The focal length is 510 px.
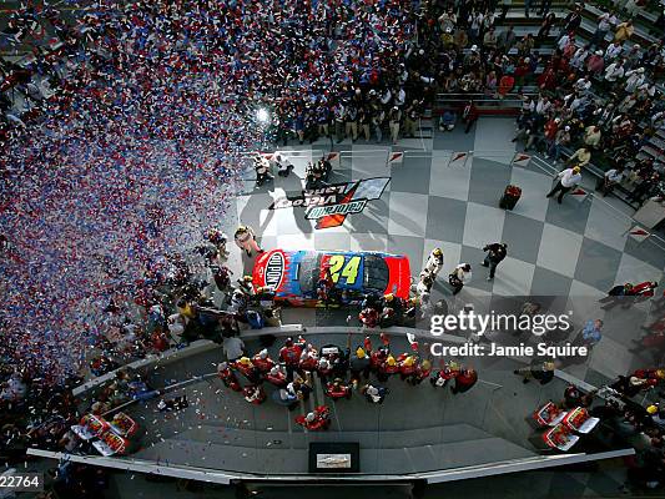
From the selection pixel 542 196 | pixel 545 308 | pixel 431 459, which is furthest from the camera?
pixel 542 196

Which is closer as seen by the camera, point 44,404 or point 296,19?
point 44,404

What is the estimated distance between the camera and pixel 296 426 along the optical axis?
11.1 metres

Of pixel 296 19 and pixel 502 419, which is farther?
pixel 296 19

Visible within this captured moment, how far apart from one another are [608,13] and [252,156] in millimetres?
12013

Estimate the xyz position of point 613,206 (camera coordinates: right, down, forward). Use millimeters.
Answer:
(8153, -1250, 14467)

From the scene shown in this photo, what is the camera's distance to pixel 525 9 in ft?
55.4

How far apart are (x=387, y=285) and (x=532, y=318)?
3570mm

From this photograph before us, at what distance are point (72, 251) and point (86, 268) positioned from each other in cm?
65

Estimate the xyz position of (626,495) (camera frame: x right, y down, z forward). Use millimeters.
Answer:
(5974, 4997, 10098)

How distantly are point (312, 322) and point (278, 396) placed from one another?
2.15 metres

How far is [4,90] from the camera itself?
15.6 metres

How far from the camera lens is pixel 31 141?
1474 cm

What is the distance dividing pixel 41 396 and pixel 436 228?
10.6 m

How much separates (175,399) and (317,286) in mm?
4094

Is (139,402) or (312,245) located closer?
(139,402)

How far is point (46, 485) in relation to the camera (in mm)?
10699

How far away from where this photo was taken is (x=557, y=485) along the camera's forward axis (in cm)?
1046

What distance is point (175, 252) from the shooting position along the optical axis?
43.9 ft

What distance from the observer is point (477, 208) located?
48.1 feet

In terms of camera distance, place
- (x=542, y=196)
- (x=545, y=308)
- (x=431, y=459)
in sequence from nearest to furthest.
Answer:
(x=431, y=459), (x=545, y=308), (x=542, y=196)

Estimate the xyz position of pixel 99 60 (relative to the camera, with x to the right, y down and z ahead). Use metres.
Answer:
(-7.24, -5.88, 15.95)

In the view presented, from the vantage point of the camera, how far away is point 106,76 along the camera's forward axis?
620 inches
